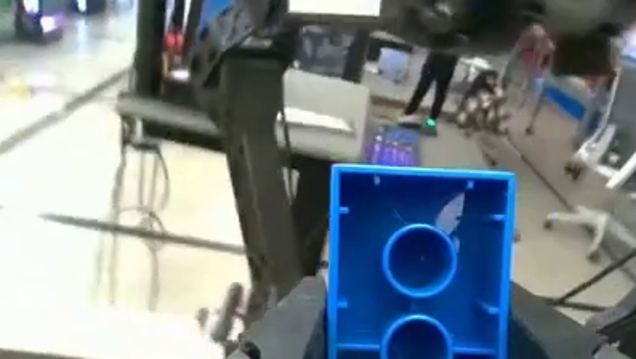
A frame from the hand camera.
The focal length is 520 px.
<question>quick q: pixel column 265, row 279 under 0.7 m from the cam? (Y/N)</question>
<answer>Y</answer>
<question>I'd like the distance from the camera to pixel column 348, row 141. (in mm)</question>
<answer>997 mm.</answer>
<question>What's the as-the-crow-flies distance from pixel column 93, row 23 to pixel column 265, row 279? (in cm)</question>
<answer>The distance is about 564.4 cm.</answer>
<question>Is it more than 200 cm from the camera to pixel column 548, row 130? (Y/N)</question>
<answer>Y</answer>
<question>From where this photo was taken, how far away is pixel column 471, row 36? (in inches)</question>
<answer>11.3 in from the camera.</answer>
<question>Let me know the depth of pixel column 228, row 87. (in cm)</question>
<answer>46.2 cm, roughly.</answer>
